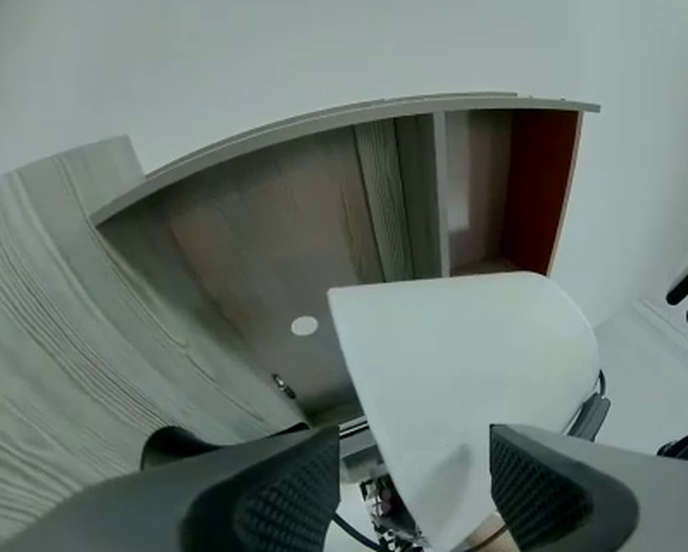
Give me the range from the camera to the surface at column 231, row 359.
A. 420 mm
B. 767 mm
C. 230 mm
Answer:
A.
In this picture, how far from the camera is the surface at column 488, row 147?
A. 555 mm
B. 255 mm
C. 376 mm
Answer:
C.
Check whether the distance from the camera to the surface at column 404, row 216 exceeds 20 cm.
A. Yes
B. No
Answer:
A.
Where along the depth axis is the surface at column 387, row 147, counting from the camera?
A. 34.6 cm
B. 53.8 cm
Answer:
A.
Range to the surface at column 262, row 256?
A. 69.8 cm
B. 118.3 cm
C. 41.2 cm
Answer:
C.
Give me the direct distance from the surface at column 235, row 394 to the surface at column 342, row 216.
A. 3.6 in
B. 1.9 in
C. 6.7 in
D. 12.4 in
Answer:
D.
